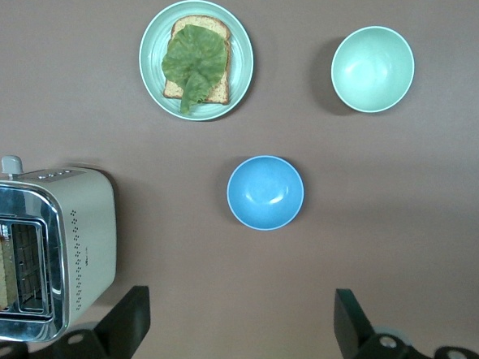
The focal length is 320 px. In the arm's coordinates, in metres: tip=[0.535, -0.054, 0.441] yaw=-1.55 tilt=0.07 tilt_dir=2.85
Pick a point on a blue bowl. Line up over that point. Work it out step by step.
Blue bowl: pixel (265, 193)
Spot straight below the gripper: (262, 183)
Error right in the image ≈ 0.007 m
Error up in the image ≈ -0.019 m
Image right, in the arm's axes = (cos(yaw), sin(yaw)) = (cos(-1.55), sin(-1.55)) = (0.021, -1.000)
Image up, in the arm's axes = (-sin(yaw), cos(yaw)) = (1.000, 0.021)
Move = error right × image right + error up × image up = 0.007 × (0.021, -1.000) + (-0.019) × (1.000, 0.021) = (-0.019, -0.007) m
New position = tip + move = (0.535, -0.054) + (-0.019, -0.007) = (0.516, -0.061) m
Length of the move = √((-0.019)² + (-0.007)²) = 0.02025 m
Already lined up (within 0.02 m)? 0.02025 ≥ 0.02, so no
